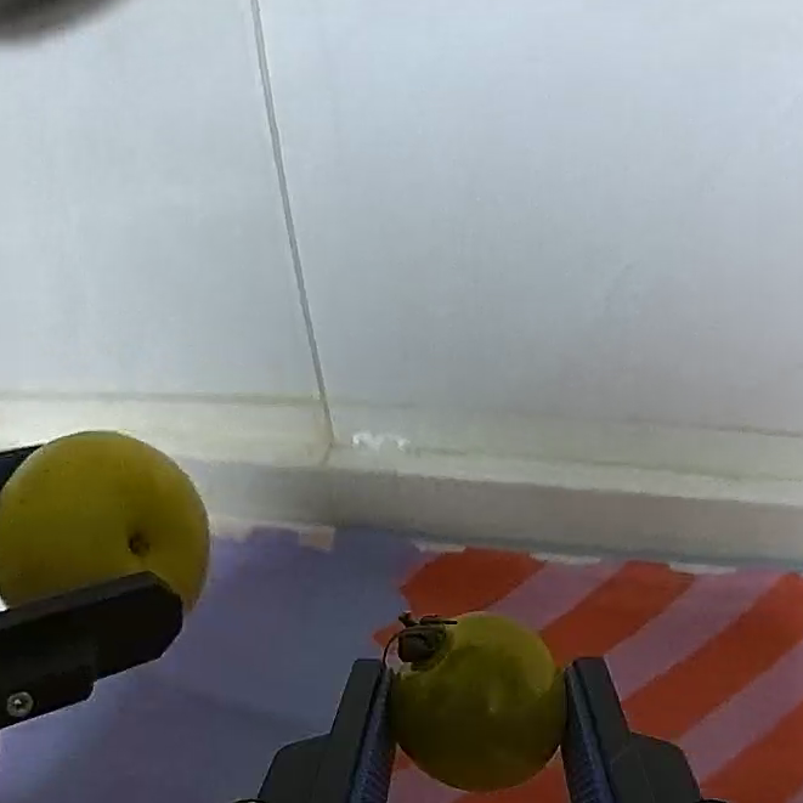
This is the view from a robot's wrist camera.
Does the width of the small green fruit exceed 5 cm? no
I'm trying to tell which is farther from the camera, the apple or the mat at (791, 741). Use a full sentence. In terms of distance to the camera, between the apple and the mat the larger belongs to the mat.
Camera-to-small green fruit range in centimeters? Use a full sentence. The small green fruit appears at a camera distance of 10.0 cm.
